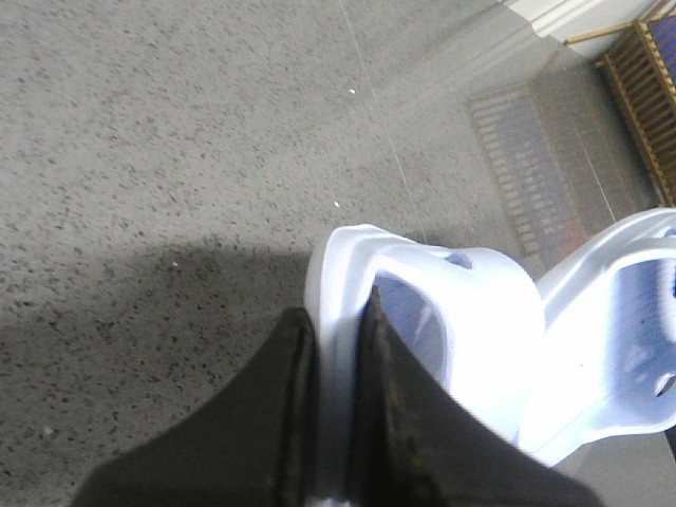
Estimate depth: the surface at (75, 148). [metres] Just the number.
0.241
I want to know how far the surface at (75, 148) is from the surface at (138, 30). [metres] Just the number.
0.092
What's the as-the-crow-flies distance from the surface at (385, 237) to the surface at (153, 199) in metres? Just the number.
0.150
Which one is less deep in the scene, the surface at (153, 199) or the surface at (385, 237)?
surface at (385, 237)
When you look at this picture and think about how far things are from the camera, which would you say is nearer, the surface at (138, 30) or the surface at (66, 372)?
surface at (66, 372)
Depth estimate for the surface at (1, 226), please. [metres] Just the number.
0.207
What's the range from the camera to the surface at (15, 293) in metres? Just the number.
0.203
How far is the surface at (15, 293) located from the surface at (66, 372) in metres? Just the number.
0.037
